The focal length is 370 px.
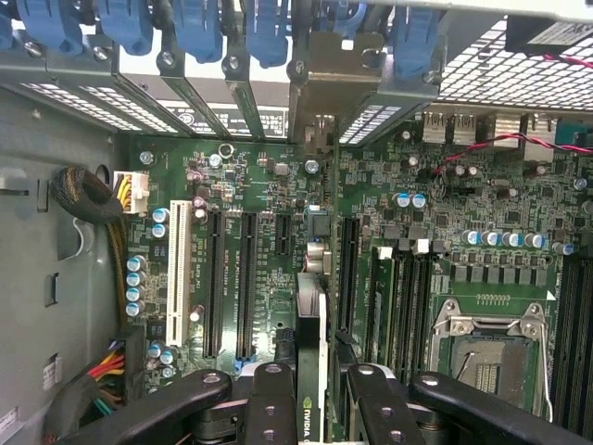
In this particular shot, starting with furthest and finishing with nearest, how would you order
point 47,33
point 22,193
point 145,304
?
point 145,304 → point 22,193 → point 47,33

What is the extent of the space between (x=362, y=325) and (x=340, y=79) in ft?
0.537

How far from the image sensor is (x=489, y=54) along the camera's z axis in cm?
12.8

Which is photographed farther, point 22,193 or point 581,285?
point 581,285

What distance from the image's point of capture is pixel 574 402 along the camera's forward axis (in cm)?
23.5

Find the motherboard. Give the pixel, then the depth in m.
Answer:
(371, 185), 0.225 m

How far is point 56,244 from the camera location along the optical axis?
16.7 cm

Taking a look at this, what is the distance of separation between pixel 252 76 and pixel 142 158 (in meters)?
0.131

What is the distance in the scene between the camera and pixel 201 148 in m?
0.221

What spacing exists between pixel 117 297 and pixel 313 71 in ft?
0.614

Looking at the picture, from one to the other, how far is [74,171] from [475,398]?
175mm

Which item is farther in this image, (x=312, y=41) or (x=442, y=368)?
(x=442, y=368)

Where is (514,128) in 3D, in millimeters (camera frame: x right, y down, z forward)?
(120, -54, 198)

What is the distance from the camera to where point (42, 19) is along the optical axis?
9.7 cm

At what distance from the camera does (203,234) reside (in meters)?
0.222

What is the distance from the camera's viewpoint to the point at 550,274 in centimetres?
23.2

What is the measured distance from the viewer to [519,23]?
0.297 feet

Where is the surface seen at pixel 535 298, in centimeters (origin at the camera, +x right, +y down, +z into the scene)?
(15.4, 4.6, 23.2)

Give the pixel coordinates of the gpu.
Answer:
(310, 319)
